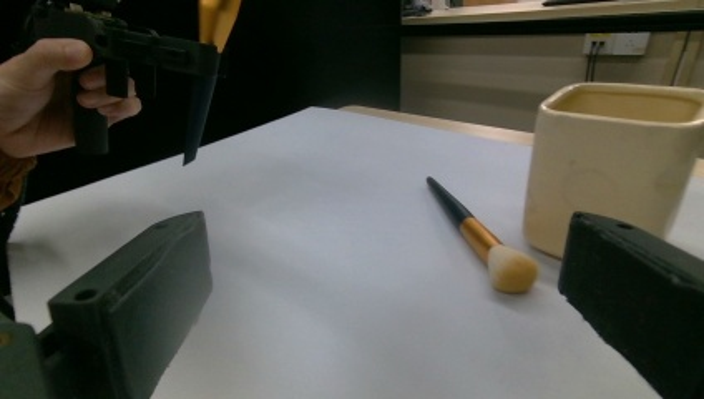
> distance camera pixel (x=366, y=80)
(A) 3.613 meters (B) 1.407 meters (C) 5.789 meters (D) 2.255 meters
(B)
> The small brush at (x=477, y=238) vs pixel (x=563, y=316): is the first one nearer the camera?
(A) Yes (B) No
(B)
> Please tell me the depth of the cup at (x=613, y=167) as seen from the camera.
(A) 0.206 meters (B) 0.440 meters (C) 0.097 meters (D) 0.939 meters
(A)
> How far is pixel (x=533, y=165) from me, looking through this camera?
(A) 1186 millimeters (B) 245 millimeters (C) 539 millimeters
(B)
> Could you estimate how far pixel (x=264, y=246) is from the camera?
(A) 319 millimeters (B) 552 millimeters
(A)
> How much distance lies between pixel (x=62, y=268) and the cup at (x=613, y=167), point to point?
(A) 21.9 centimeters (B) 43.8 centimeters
(B)
